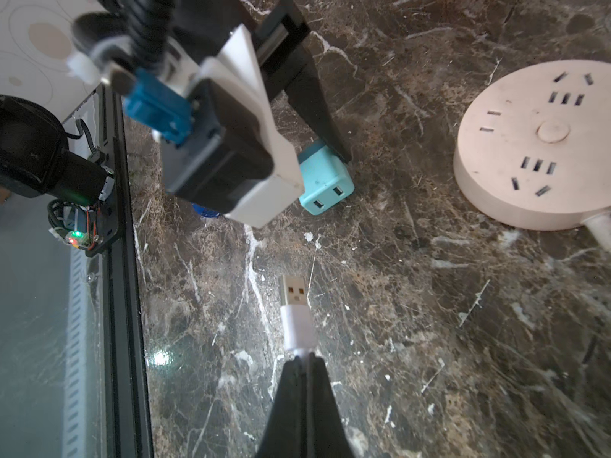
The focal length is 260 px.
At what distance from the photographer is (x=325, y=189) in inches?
7.46

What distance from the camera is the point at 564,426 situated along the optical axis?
13.9cm

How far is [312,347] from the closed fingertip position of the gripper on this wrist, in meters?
0.009

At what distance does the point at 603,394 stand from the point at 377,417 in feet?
0.401

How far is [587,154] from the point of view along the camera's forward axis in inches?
5.76

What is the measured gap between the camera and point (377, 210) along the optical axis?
0.218 metres

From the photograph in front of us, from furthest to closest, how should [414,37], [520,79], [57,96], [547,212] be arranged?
[57,96], [414,37], [520,79], [547,212]

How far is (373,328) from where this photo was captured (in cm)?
19.2

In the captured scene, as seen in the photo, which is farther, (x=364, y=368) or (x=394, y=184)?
(x=394, y=184)

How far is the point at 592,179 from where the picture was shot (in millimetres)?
142

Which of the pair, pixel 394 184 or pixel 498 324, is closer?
pixel 498 324

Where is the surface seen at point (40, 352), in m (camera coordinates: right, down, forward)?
(-0.365, 0.158, 0.351)

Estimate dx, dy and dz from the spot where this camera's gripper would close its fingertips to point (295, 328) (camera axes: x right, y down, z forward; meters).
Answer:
(-0.004, -0.014, 0.005)

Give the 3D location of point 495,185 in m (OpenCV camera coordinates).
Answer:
(0.119, -0.025, 0.161)

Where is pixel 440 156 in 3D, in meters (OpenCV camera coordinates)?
(0.110, -0.055, 0.210)

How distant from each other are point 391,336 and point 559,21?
0.266m

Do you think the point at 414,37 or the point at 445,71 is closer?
the point at 445,71

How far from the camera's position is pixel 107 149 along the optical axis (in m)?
0.435

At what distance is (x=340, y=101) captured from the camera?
0.270m

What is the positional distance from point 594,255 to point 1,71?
0.869 meters

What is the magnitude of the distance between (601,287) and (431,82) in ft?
0.610

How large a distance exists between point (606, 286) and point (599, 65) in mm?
125

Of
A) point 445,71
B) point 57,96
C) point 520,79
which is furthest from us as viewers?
point 57,96

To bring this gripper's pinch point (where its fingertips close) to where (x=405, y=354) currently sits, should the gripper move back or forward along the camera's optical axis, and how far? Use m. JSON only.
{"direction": "forward", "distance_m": 0.083}

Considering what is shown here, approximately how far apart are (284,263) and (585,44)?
282 mm

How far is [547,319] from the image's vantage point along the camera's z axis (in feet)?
0.507

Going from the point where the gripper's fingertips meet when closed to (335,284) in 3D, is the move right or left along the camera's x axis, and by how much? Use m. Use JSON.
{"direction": "right", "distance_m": 0.025}
